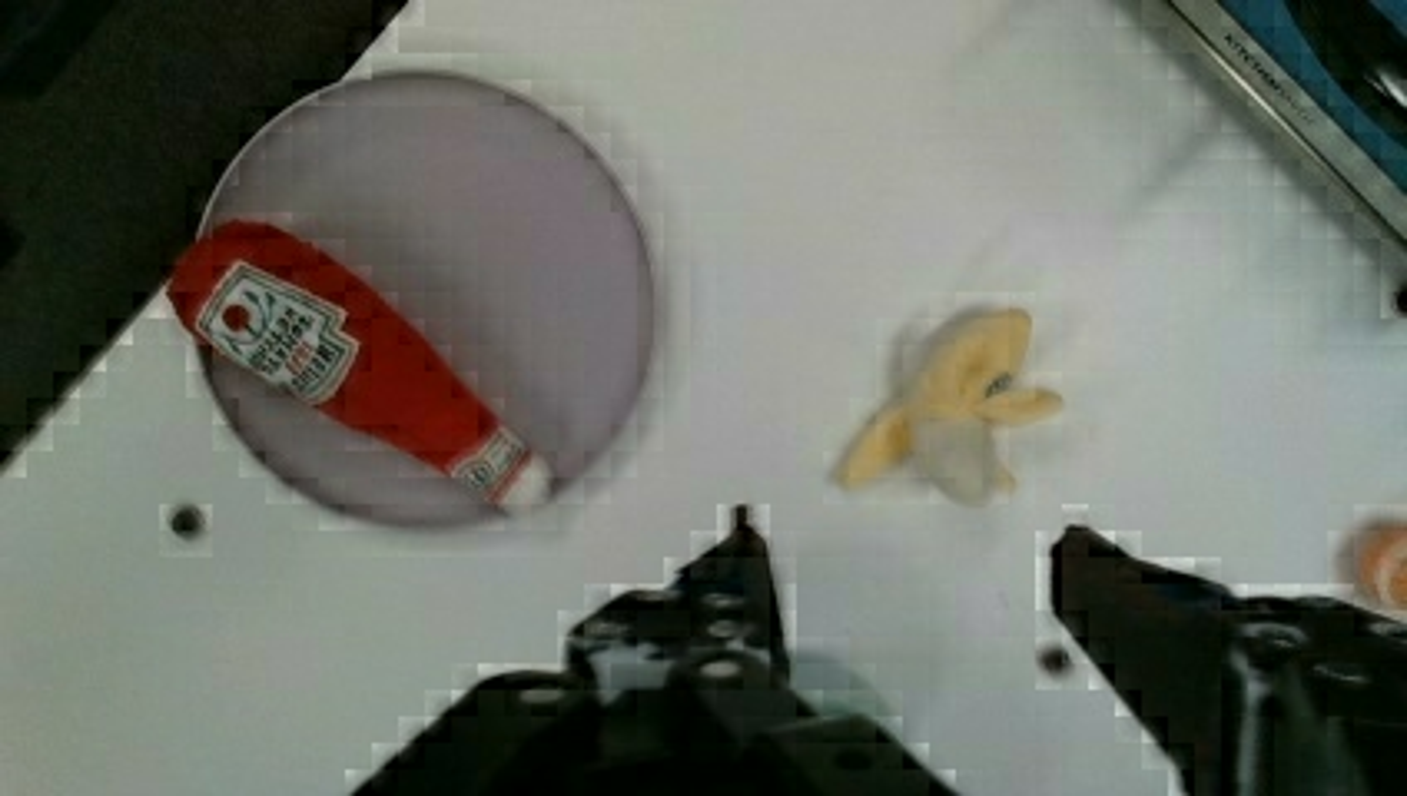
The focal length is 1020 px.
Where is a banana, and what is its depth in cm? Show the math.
Pixel: (954, 406)
Edge pixels: (922, 479), (1029, 315)
Size in the image = sqrt((1029 - 922)^2 + (479 - 315)^2) = 196 px
Actual size ≈ 10.7 cm
Distance from the camera = focal length * actual size / size in the image = 1020 * 10.7 / 196 = 55.7 cm
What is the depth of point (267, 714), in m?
0.558
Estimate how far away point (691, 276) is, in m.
0.564
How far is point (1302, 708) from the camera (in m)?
0.107
